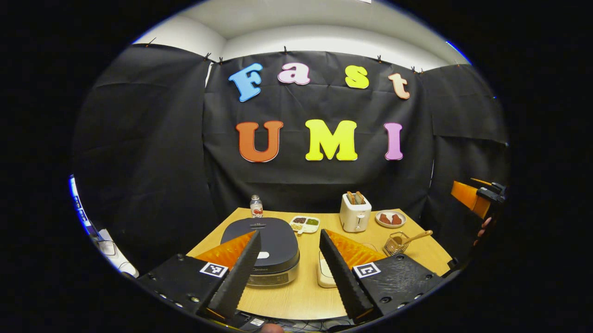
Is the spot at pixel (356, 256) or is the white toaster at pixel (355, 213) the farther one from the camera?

the white toaster at pixel (355, 213)

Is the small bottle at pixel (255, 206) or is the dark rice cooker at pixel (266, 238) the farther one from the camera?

the small bottle

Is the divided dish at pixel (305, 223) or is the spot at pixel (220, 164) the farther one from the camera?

the spot at pixel (220, 164)

